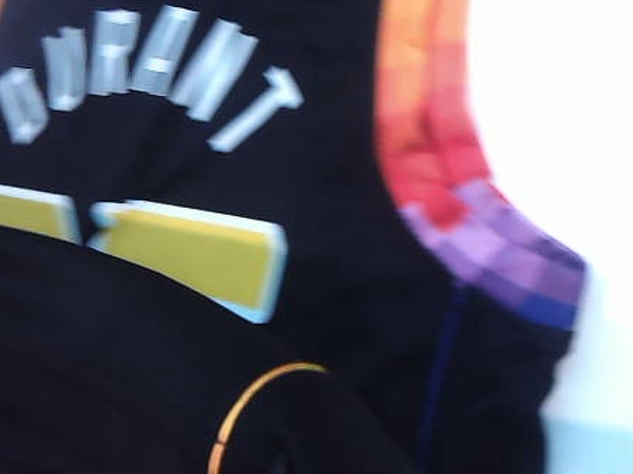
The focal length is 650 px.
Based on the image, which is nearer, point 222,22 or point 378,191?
point 378,191

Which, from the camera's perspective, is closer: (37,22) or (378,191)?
(378,191)

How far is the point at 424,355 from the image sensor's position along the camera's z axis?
22.3cm

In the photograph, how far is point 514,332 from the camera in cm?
21.0

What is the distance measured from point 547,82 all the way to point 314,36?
10.2cm

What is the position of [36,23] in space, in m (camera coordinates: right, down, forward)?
(-0.155, -0.119, 0.377)

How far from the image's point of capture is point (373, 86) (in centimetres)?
25.6

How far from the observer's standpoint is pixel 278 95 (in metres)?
0.280

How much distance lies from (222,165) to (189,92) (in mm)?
44

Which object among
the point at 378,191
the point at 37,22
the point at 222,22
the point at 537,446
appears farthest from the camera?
the point at 37,22

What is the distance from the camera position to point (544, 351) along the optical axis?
0.205 m

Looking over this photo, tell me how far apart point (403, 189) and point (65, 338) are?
0.418 feet

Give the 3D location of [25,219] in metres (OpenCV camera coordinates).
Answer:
(-0.148, -0.009, 0.349)

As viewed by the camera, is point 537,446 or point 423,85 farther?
point 423,85

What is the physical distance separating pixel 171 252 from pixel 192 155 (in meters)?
0.045

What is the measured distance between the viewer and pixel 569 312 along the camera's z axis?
204 millimetres

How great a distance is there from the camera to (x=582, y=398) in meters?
0.199

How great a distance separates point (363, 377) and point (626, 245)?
100mm

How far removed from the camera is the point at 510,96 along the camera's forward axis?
22.8 cm

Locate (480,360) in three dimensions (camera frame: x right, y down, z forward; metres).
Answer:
(0.055, 0.041, 0.214)

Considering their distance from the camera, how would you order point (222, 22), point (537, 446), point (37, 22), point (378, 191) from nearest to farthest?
point (537, 446) < point (378, 191) < point (222, 22) < point (37, 22)

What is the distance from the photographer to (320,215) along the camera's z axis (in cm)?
25.6

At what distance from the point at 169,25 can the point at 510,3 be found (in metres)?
0.168
